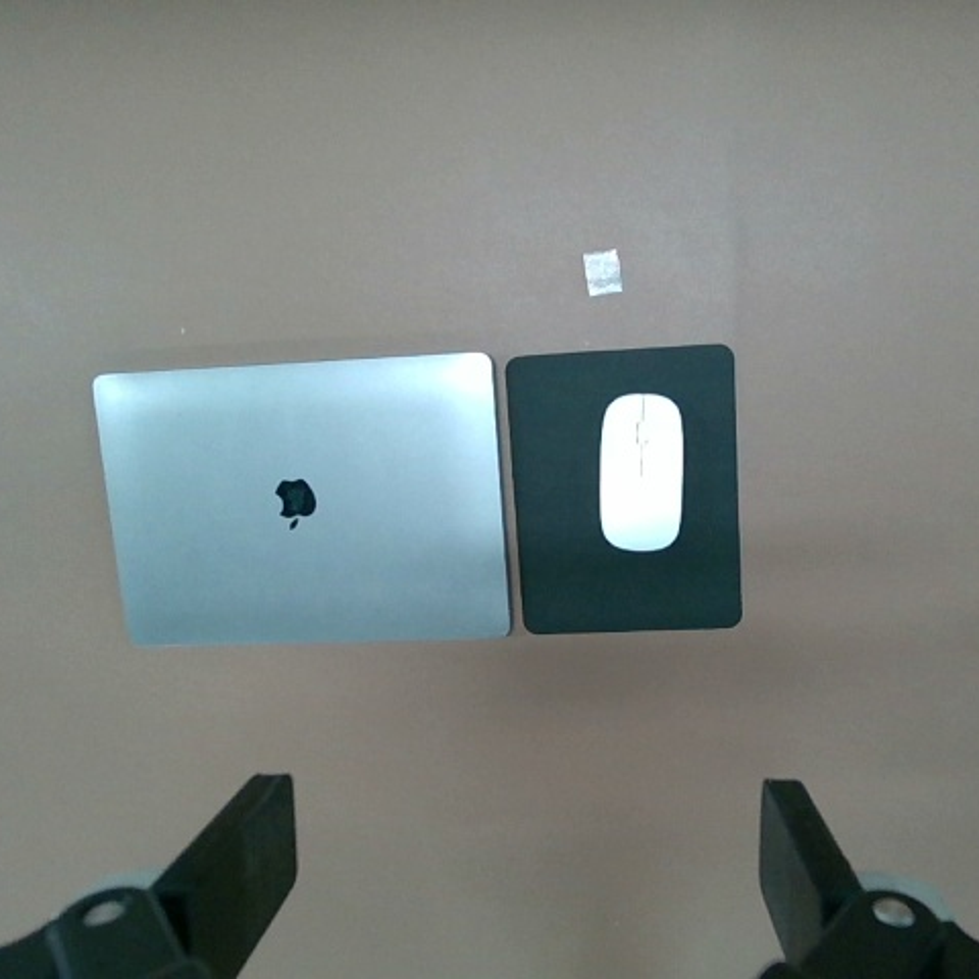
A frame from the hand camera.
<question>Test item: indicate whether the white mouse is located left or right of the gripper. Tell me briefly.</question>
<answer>That's right.</answer>
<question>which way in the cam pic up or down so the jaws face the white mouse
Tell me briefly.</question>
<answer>Shift up.</answer>
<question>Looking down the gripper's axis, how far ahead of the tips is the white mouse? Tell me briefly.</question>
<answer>Estimated 16.2 inches.</answer>
